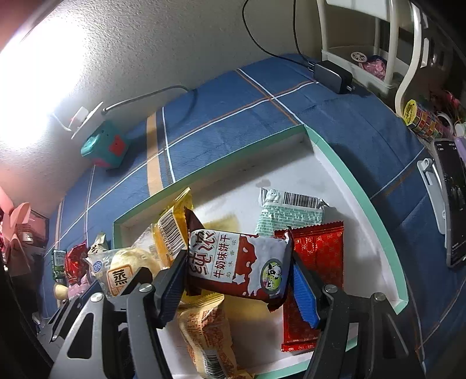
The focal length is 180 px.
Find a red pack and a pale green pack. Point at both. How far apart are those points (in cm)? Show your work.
Red pack: at (317, 262), depth ≈ 13.1 cm
Pale green pack: at (291, 212), depth ≈ 15.5 cm
Gap across the image ≈ 4.4 cm
Depth gap = 15.5 - 13.1 = 2.4 cm
Distance = √(gap across the image² + depth gap²) = √(4.4² + 2.4²) = 5.0 cm
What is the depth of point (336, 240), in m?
0.131
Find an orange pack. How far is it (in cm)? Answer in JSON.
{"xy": [210, 335], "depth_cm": 12.2}
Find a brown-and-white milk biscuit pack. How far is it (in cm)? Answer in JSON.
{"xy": [236, 262], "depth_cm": 10.2}
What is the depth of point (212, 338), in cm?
12.2
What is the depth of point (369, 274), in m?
0.135
